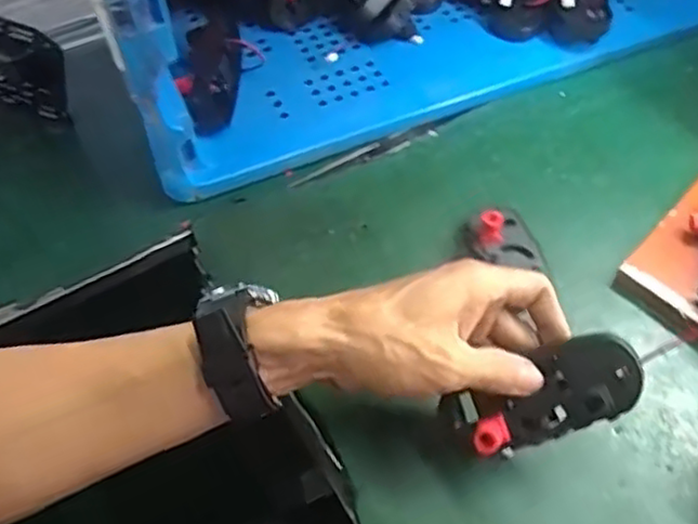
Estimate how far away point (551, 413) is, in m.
0.385
